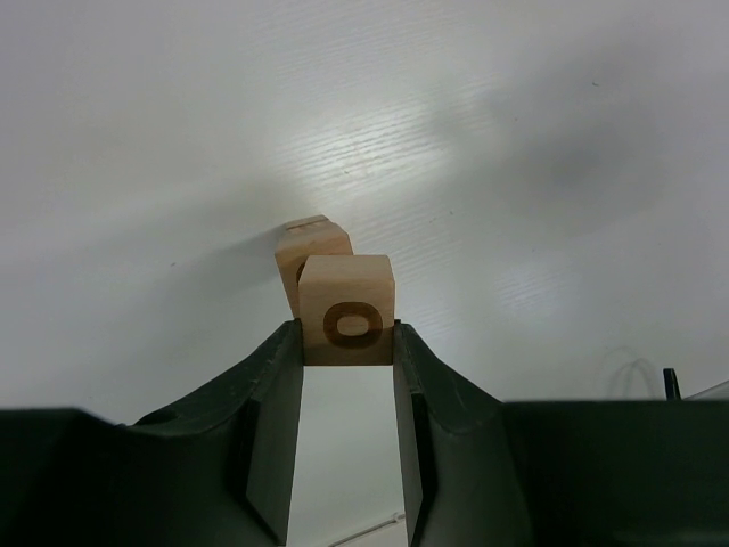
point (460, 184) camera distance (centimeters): 36
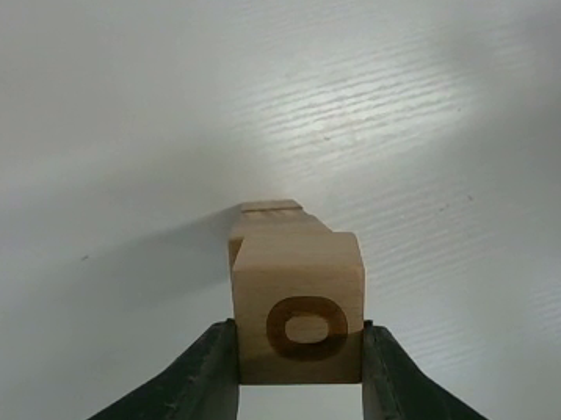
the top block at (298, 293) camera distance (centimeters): 14
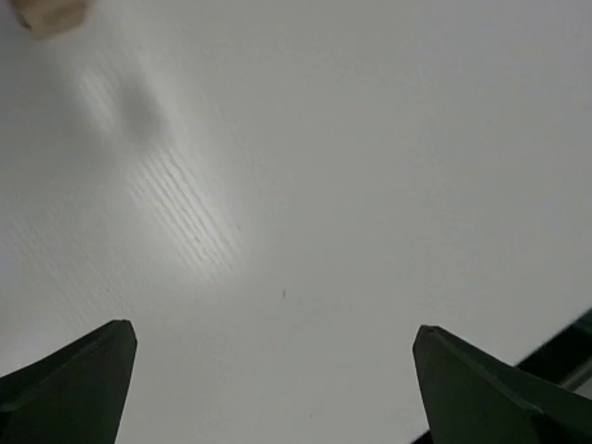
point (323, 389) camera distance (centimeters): 48
